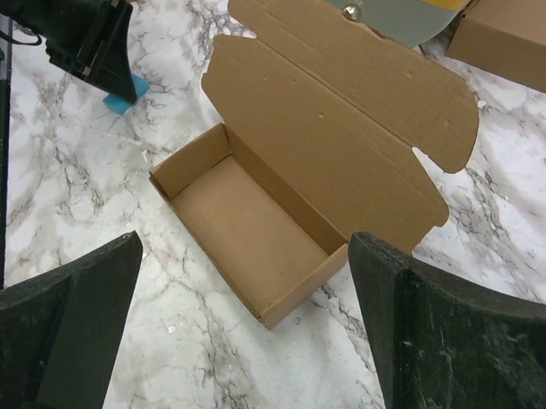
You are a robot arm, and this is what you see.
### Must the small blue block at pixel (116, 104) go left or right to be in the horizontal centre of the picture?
right

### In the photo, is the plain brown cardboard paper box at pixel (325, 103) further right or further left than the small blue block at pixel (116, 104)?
right

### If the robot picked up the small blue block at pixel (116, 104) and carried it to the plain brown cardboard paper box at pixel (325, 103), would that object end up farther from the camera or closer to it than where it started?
closer

